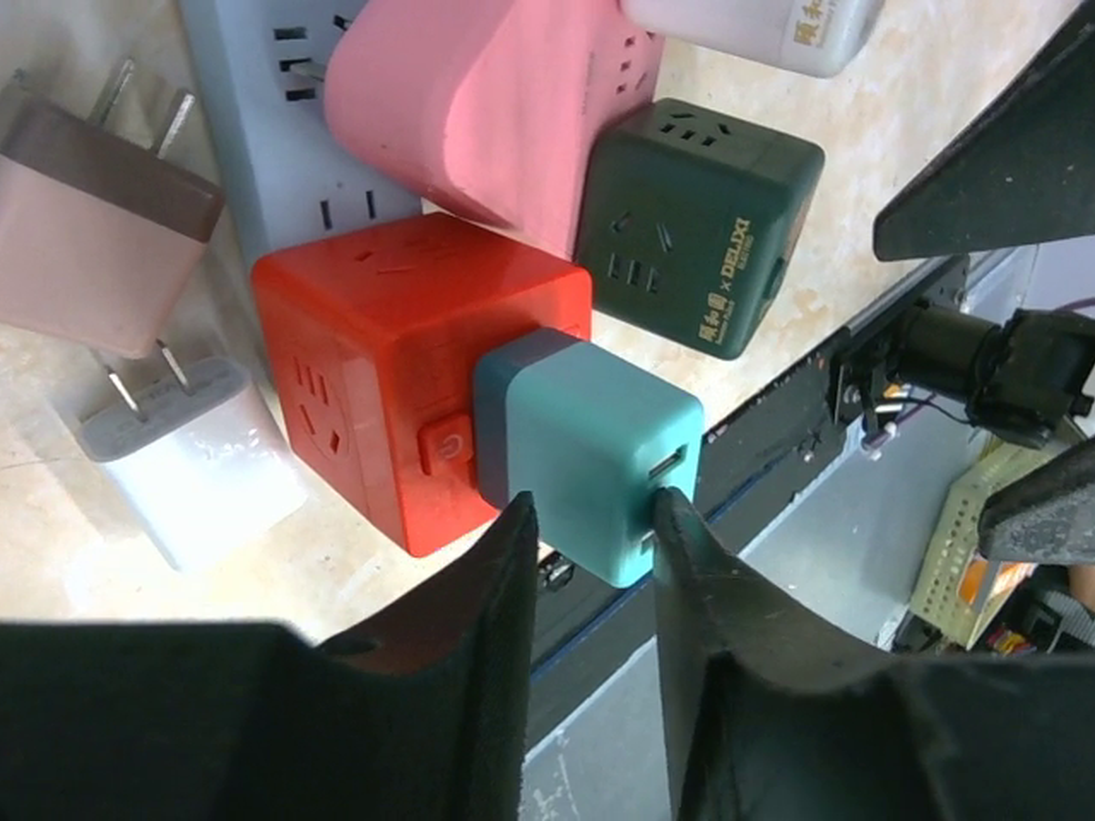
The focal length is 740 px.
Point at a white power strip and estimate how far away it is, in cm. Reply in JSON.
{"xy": [305, 195], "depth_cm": 17.9}
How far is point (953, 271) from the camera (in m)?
0.583
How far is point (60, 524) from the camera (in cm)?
19.5
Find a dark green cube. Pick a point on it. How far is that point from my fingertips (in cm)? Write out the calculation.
Where the fingertips would meet: at (597, 506), depth ≈ 14.9 cm
Dark green cube: at (698, 178), depth ≈ 19.7 cm
Ahead = object depth - fingertip depth = 19.7 - 14.9 = 4.8 cm
Right of the fingertips ≈ 2.7 cm
Down from the fingertips ≈ -8.1 cm
Total distance = √(ahead² + right² + down²) = √(4.8² + 2.7² + (-8.1)²) = 9.8 cm
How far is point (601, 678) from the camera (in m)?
0.433
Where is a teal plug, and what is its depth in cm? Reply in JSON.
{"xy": [587, 428], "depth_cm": 14.0}
